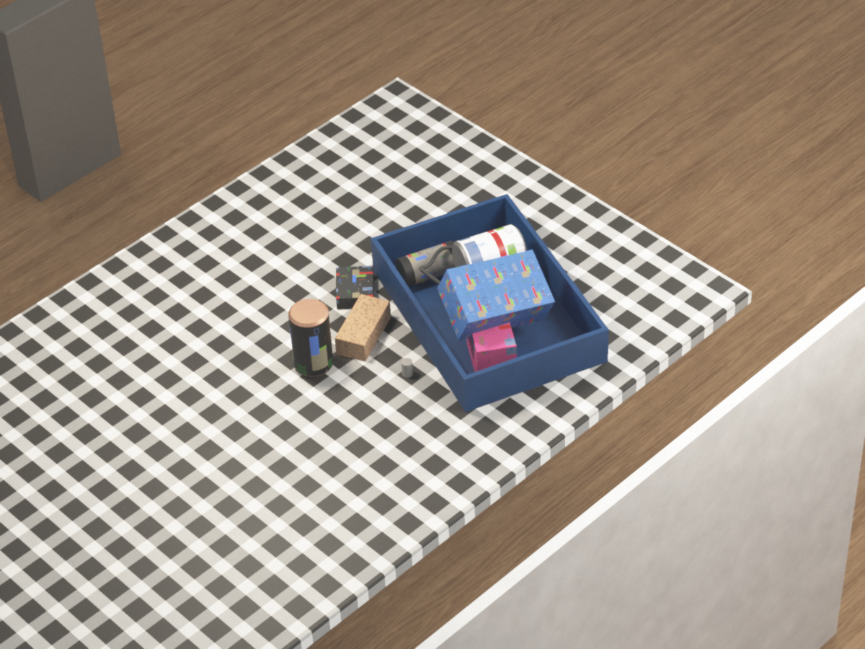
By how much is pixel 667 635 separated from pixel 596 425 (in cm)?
101.0

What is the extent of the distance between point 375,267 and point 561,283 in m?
0.331

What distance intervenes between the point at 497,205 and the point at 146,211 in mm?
1447

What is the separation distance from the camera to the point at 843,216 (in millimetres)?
4976

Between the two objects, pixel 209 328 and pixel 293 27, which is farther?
pixel 293 27

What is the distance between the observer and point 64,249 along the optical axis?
16.375 ft

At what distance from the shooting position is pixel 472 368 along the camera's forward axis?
11.980 feet

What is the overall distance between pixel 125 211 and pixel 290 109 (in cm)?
51.3

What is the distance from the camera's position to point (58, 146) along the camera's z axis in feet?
16.590

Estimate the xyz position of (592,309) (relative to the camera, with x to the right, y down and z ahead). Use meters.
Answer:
(0.264, -0.024, 3.637)

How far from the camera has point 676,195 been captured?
16.570ft

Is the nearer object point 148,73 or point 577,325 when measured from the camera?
point 577,325

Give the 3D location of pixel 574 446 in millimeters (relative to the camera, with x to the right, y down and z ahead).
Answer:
(290, 249, 4500)

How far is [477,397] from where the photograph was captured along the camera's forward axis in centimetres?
357.3

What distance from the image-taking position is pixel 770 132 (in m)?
5.200

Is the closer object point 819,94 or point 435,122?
point 435,122

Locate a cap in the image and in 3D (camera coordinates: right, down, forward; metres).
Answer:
[406,368], at (-0.042, 0.072, 3.629)

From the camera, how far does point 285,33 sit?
5549 millimetres
